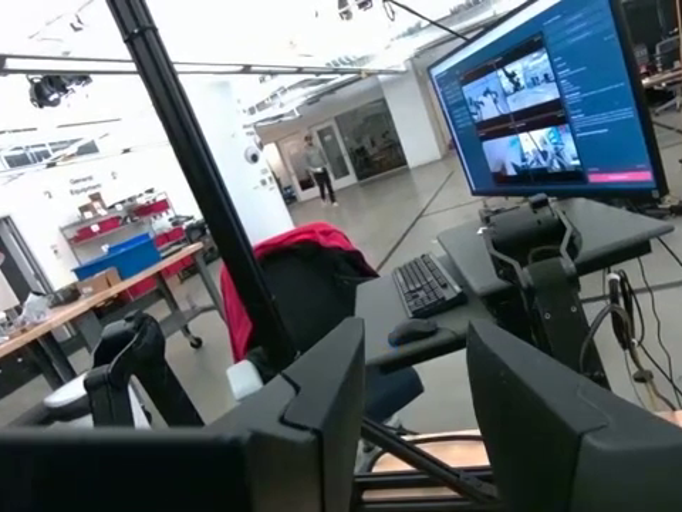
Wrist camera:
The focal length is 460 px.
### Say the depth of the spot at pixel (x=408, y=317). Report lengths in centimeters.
Around 119.2 centimeters.

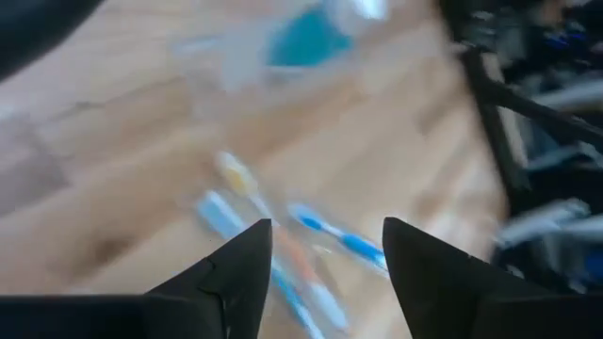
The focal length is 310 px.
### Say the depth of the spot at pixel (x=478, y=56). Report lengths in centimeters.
Around 51.2 centimeters.

